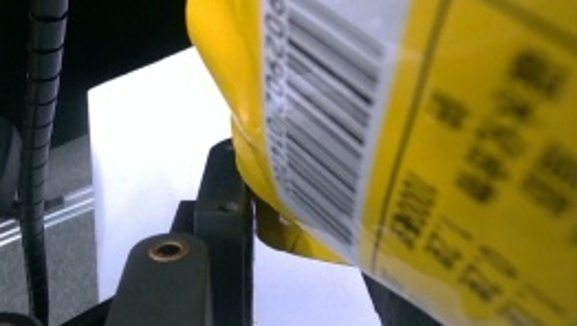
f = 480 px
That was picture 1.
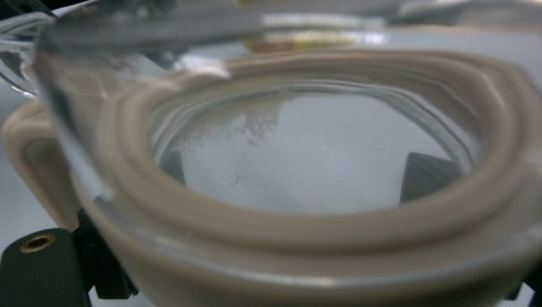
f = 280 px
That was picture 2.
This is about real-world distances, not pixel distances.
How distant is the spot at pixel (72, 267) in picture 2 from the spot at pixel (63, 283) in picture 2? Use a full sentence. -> Going straight from the spot at pixel (63, 283) in picture 2 to the spot at pixel (72, 267) in picture 2 covers 3 millimetres.
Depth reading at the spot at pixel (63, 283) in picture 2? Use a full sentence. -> From the lens, the spot at pixel (63, 283) in picture 2 is about 51 millimetres away.
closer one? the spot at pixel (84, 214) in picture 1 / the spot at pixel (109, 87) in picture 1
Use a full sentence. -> Of the two, the spot at pixel (84, 214) in picture 1 and the spot at pixel (109, 87) in picture 1, the one nearest the camera is the spot at pixel (109, 87) in picture 1.
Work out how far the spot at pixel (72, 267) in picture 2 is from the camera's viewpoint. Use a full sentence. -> The distance from the camera to the spot at pixel (72, 267) in picture 2 is 54 millimetres.
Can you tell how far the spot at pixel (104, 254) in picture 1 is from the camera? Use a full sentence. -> The depth of the spot at pixel (104, 254) in picture 1 is 266 millimetres.
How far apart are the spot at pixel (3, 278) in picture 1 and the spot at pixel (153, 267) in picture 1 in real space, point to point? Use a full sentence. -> The spot at pixel (153, 267) in picture 1 lies at a distance from the spot at pixel (3, 278) in picture 1 of about 1250 millimetres.
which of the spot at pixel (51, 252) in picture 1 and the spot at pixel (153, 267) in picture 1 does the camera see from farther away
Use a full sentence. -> When the spot at pixel (51, 252) in picture 1 and the spot at pixel (153, 267) in picture 1 are compared by camera distance, the farther is the spot at pixel (51, 252) in picture 1.
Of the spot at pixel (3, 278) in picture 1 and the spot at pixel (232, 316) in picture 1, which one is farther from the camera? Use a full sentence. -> Of the two, the spot at pixel (232, 316) in picture 1 and the spot at pixel (3, 278) in picture 1, the farther is the spot at pixel (3, 278) in picture 1.
